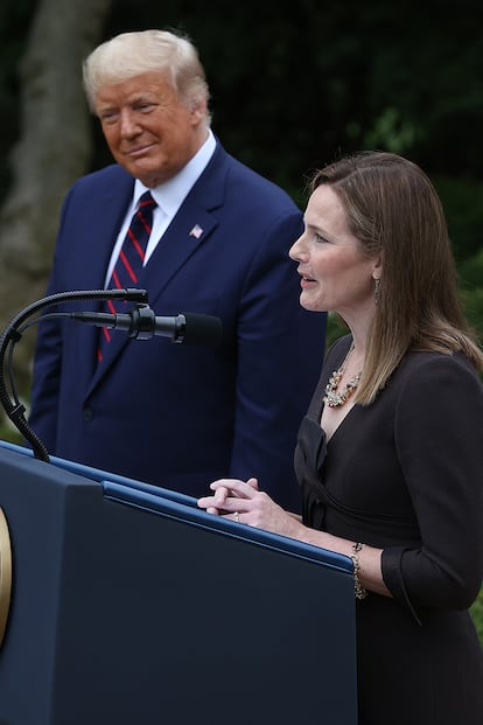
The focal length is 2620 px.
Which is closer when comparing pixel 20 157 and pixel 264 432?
pixel 264 432

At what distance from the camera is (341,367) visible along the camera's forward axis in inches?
198

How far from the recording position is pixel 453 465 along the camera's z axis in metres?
4.19

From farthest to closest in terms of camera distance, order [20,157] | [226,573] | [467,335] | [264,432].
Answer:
[20,157]
[264,432]
[467,335]
[226,573]

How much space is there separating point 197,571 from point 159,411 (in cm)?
309

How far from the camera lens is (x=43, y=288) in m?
20.8

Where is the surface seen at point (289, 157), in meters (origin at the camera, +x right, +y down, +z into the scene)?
(0.45, -1.91, 24.42)

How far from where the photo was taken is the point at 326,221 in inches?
182

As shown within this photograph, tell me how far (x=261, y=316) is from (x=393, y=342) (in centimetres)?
208

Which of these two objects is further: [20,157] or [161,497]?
[20,157]

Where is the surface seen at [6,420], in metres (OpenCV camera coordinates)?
(-1.60, 0.40, 17.86)

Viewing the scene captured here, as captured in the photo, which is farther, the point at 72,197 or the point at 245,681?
the point at 72,197

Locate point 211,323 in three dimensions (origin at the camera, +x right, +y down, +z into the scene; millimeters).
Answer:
(-50, -65, 4441)

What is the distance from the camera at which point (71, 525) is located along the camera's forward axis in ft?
11.4

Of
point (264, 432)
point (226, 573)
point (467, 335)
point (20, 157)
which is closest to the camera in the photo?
point (226, 573)

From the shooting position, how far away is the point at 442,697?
173 inches

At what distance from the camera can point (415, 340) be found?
177 inches

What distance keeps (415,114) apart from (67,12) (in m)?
3.00

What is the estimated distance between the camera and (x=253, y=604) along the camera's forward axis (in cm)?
379

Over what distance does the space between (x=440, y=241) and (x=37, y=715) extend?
1.41 metres

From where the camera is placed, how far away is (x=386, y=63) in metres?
20.3

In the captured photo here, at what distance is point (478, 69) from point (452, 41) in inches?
23.9

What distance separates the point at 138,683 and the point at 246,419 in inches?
121
